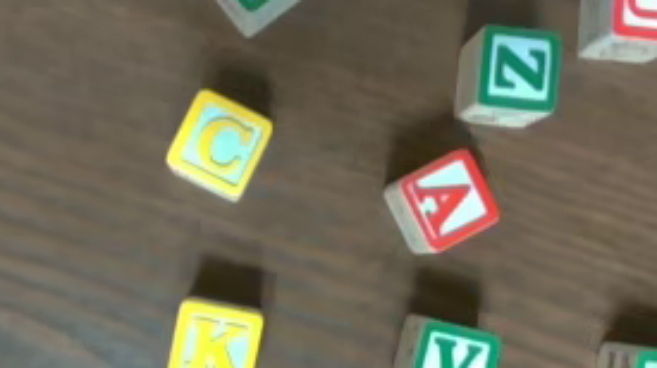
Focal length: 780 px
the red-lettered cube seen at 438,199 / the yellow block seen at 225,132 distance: 8.0 cm
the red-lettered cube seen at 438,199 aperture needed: 3.4 cm
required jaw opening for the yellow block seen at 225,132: 2.9 cm
